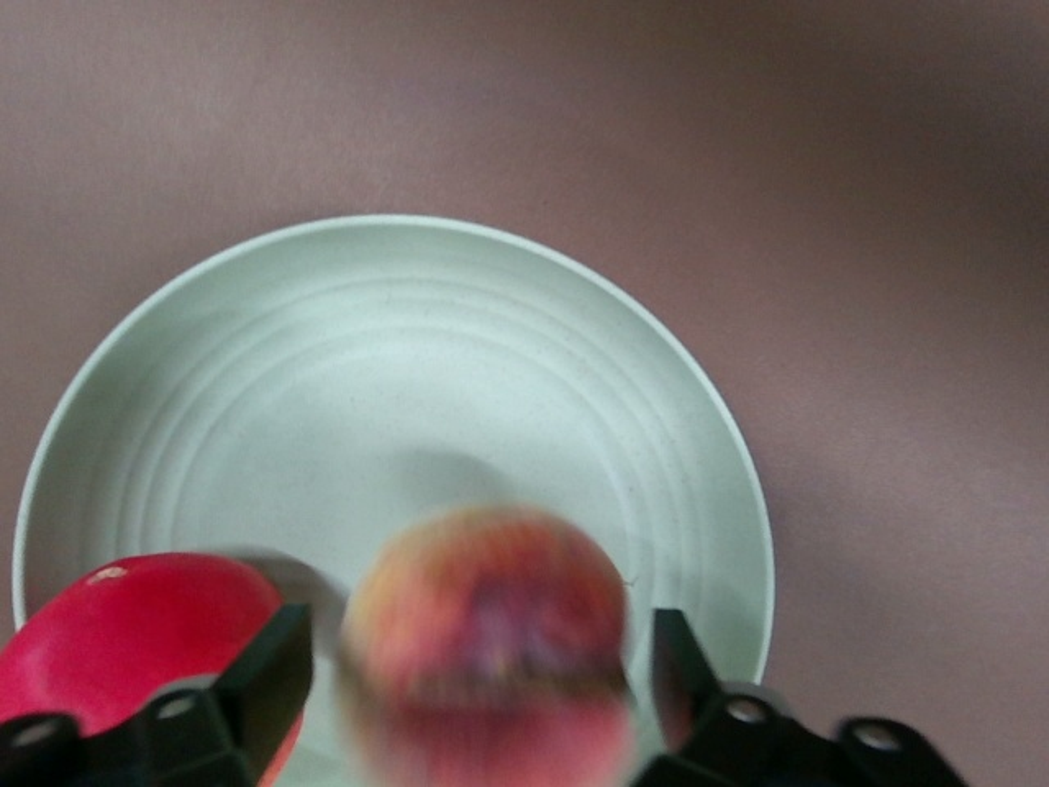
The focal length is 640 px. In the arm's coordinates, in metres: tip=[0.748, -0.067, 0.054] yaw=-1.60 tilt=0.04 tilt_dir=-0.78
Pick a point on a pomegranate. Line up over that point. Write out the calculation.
Pomegranate: at (130, 638)
Where the gripper would land: (486, 626)
Gap right in the picture ≈ -0.083 m
Gap up in the picture ≈ 0.006 m
Picture right, in the arm's axes = (cos(yaw), sin(yaw)) = (cos(-1.60), sin(-1.60)) = (-0.029, -1.000)
Picture up, in the arm's axes = (-sin(yaw), cos(yaw)) = (1.000, -0.029)
Move = gap right × picture right + gap up × picture up = -0.083 × (-0.029, -1.000) + 0.006 × (1.000, -0.029) = (0.008, 0.083) m
Goal = tip + move = (0.748, -0.067) + (0.008, 0.083) = (0.756, 0.016) m
Distance to move = √(0.008² + 0.083²) = 0.083 m
Lined up to begin with (within 0.02 m)? 0.083 ≥ 0.02, so no
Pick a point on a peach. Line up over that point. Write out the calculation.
Peach: at (485, 650)
Where the gripper would land: (486, 626)
Gap right in the picture ≈ 0.001 m
Gap up in the picture ≈ 0.010 m, after correcting for the viewing angle (in raw pixels, the point is below the landing spot)
Picture right, in the arm's axes = (cos(yaw), sin(yaw)) = (cos(-1.60), sin(-1.60)) = (-0.029, -1.000)
Picture up, in the arm's axes = (-sin(yaw), cos(yaw)) = (1.000, -0.029)
Move = gap right × picture right + gap up × picture up = 0.001 × (-0.029, -1.000) + 0.010 × (1.000, -0.029) = (0.010, -0.001) m
Goal = tip + move = (0.748, -0.067) + (0.010, -0.001) = (0.758, -0.068) m
Distance to move = √(0.010² + (-0.001)²) = 0.010 m
Lined up to begin with (within 0.02 m)? 0.010 < 0.02, so yes
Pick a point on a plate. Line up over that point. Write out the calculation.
Plate: at (408, 377)
Where the gripper would land: (486, 626)
Gap right in the picture ≈ -0.025 m
Gap up in the picture ≈ 0.062 m
Picture right, in the arm's axes = (cos(yaw), sin(yaw)) = (cos(-1.60), sin(-1.60)) = (-0.029, -1.000)
Picture up, in the arm's axes = (-sin(yaw), cos(yaw)) = (1.000, -0.029)
Move = gap right × picture right + gap up × picture up = -0.025 × (-0.029, -1.000) + 0.062 × (1.000, -0.029) = (0.063, 0.023) m
Goal = tip + move = (0.748, -0.067) + (0.063, 0.023) = (0.811, -0.044) m
Distance to move = √(0.063² + 0.023²) = 0.067 m
Lined up to begin with (within 0.02 m)? 0.067 ≥ 0.02, so no
